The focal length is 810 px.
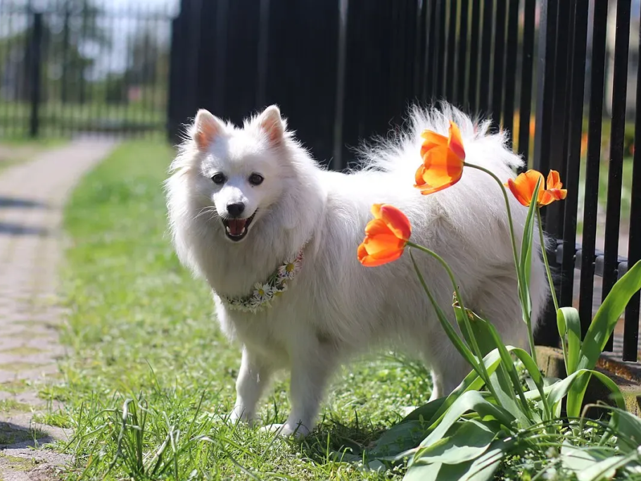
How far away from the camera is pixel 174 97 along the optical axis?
2187 centimetres

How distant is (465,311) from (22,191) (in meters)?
12.3

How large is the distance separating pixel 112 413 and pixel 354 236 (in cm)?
128

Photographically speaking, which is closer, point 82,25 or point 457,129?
point 457,129

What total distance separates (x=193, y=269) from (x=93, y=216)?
7.39 m

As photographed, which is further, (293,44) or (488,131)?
(293,44)

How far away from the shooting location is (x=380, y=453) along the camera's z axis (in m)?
3.16

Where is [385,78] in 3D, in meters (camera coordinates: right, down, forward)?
(0.51, -1.26, 6.31)

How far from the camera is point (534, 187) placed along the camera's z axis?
2.94 metres

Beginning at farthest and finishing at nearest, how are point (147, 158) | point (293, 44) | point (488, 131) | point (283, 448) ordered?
1. point (147, 158)
2. point (293, 44)
3. point (488, 131)
4. point (283, 448)

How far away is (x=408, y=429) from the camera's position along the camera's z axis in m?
3.21

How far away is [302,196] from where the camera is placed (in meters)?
3.62

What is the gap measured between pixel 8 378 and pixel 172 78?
18.4 meters

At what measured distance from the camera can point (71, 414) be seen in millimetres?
3608

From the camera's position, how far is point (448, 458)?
8.60 feet

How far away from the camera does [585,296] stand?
3.55 metres

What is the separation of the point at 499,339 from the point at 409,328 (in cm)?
96

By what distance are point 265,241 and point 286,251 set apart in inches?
4.0

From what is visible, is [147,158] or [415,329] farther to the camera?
[147,158]

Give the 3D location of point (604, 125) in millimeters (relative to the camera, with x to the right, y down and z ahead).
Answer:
(3756, -1520, 10763)

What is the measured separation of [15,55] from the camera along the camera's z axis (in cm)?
3825

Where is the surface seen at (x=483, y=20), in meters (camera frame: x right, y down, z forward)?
(0.94, -1.28, 4.71)

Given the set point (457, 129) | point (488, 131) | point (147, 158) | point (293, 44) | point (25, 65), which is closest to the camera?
point (457, 129)
